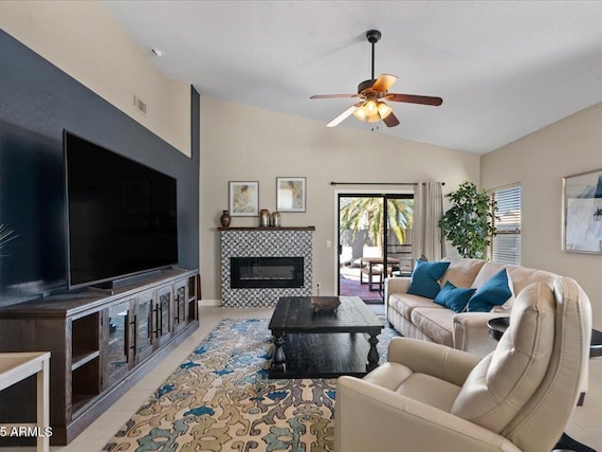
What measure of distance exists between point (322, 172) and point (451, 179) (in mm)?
2412

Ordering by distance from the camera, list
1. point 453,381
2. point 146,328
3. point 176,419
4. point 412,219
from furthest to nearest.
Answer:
point 412,219 > point 146,328 > point 176,419 > point 453,381

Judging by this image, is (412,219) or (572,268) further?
(412,219)

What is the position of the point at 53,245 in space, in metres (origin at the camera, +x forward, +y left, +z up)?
(2.49, 1.85, -0.14)

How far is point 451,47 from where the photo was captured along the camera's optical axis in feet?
9.82

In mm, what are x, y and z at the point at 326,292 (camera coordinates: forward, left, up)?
(5840, -475, -1217)

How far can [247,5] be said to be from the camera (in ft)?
9.85

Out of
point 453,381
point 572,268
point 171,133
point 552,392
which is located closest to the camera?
point 552,392

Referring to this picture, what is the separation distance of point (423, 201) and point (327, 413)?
4381 millimetres

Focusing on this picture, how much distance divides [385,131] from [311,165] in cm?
147

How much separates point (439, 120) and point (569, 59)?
1930mm

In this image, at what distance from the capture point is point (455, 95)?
3.89 metres

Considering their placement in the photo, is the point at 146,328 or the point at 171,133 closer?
the point at 146,328

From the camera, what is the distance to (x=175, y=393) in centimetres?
262

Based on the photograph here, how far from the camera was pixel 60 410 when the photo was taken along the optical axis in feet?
6.64

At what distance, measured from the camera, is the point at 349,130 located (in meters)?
5.89

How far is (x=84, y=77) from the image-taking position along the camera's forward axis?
9.78 ft

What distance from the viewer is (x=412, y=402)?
1216 mm

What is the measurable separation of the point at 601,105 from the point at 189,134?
5487 millimetres

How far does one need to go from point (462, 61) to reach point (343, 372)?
3.24 meters

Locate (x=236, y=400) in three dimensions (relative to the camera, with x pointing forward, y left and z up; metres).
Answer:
(2.47, 0.49, -1.33)

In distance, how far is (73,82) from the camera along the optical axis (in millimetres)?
2822

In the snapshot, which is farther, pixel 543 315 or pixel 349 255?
pixel 349 255
